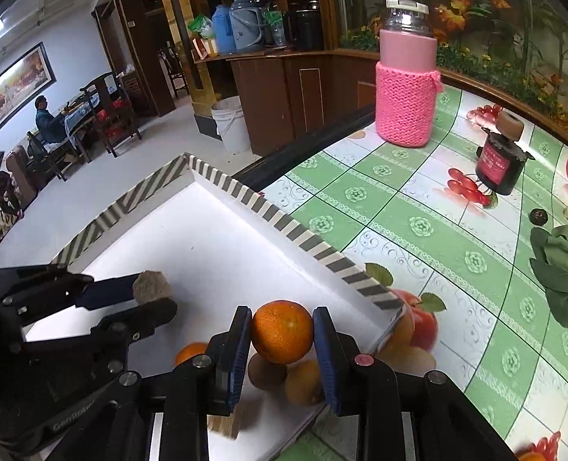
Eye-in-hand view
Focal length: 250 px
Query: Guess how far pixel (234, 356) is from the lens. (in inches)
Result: 3.0 in
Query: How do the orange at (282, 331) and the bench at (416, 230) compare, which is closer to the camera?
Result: the orange
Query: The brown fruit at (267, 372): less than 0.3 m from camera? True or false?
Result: true
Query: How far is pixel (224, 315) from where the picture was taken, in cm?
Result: 15.3 cm
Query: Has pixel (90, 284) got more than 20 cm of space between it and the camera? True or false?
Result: false
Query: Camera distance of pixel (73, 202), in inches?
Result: 73.3 in
